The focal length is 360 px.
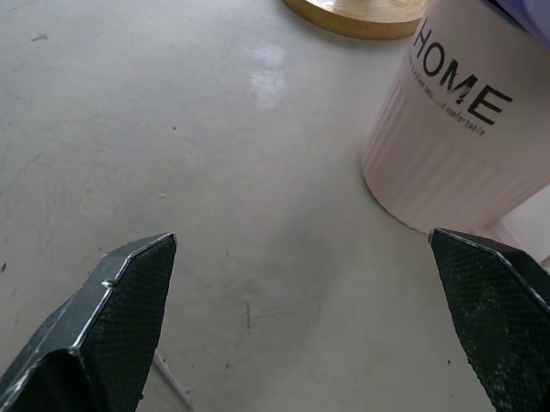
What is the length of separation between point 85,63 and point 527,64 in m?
0.221

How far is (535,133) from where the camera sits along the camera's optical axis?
113mm

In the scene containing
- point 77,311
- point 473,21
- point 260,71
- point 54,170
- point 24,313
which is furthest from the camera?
point 260,71

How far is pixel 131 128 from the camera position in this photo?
0.189m

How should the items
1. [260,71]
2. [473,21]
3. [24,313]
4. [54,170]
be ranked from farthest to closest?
1. [260,71]
2. [54,170]
3. [24,313]
4. [473,21]

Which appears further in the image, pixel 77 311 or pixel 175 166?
pixel 175 166

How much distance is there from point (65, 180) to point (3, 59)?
104 millimetres

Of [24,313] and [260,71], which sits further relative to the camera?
[260,71]

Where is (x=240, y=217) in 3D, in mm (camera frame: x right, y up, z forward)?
(-16, -5, 167)

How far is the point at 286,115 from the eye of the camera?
206 millimetres

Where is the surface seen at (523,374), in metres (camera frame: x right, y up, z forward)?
(0.045, -0.031, 0.066)

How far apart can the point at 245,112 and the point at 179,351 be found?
0.129 m

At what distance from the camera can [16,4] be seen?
235mm

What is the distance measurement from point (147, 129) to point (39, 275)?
88 mm

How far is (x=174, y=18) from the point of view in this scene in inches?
9.65

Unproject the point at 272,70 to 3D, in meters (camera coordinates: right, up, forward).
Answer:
(-0.001, 0.085, 0.227)

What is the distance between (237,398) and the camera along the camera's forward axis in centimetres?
12.7

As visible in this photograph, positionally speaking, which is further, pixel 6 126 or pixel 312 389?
pixel 6 126

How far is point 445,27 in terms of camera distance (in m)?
0.114

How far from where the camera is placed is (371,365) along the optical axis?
0.448ft

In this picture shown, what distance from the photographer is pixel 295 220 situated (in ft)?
0.555

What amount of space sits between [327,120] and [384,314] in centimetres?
11.2

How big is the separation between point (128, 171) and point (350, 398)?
139 mm
